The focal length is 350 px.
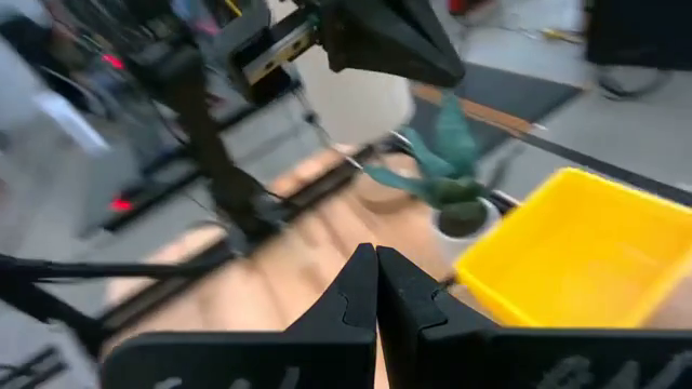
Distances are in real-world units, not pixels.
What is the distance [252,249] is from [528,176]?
165.9 centimetres

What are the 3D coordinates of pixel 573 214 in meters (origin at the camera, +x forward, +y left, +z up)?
(0.333, -0.222, -0.017)

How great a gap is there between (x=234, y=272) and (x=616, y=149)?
200.4 cm

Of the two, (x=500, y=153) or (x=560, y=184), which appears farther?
(x=500, y=153)

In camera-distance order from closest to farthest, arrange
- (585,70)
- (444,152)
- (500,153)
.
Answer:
(444,152), (500,153), (585,70)

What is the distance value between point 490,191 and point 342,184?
15.82 inches

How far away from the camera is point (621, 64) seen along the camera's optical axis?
2.177 m

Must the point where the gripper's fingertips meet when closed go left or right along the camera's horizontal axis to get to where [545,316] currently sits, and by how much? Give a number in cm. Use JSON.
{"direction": "right", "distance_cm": 16.8}

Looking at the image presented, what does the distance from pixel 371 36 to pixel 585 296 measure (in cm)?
28.6

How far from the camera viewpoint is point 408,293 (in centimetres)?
7.2

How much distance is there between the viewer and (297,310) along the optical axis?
58.4cm

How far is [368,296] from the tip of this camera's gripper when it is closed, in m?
0.039

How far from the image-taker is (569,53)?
262.9 centimetres

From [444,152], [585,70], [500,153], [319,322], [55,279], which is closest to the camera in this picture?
[319,322]

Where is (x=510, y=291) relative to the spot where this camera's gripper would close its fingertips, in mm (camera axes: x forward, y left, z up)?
(211, -145, -69)

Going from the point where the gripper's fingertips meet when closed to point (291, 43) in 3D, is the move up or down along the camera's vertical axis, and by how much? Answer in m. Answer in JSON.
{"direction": "up", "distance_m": 0.105}

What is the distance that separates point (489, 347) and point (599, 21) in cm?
283.1

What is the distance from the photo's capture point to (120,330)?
2.249 feet

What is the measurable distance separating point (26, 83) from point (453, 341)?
5146mm

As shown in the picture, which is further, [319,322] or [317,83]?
[317,83]

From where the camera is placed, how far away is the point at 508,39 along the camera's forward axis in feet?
10.266

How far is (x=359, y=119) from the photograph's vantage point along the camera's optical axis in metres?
0.549

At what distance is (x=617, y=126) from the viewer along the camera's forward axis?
1899mm

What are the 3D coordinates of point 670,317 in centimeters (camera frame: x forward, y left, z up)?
(28.1, -26.7, -9.8)

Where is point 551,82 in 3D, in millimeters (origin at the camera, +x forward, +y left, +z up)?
(2421, -1468, 794)

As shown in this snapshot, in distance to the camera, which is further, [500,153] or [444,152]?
[500,153]

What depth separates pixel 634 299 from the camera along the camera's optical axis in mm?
285
